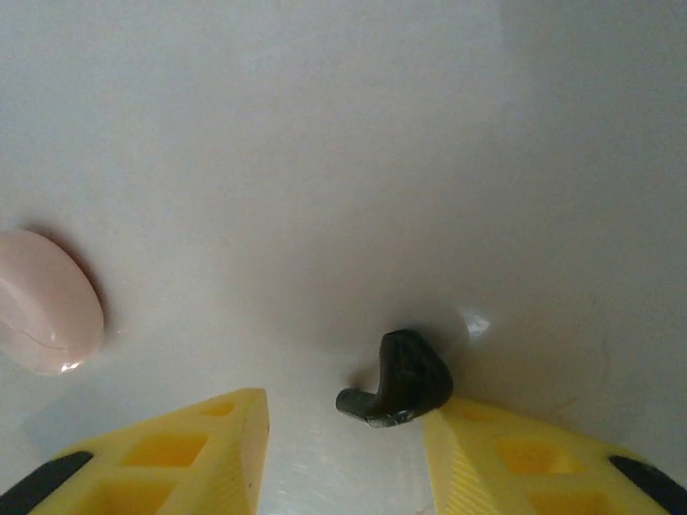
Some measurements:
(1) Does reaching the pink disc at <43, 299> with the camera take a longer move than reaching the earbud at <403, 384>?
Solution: Yes.
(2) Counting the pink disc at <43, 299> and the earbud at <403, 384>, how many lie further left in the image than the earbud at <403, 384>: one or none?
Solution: One.
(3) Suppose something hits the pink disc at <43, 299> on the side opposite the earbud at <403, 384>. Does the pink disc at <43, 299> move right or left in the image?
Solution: Right.
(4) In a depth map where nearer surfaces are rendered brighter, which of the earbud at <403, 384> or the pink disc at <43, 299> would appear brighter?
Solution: The earbud.
